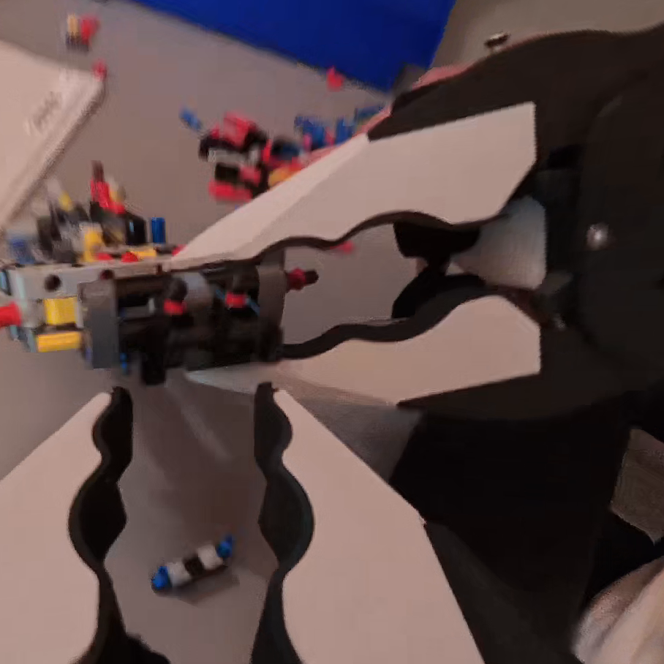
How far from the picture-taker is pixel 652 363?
0.193m

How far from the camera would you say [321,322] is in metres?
0.359

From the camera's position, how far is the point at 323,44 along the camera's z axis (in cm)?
49.2

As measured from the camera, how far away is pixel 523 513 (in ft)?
0.974

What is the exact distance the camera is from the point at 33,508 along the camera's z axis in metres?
0.085

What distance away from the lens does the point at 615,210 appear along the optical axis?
0.596 feet

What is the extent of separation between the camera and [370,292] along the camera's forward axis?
0.385 m

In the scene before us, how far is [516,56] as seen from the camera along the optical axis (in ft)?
0.576
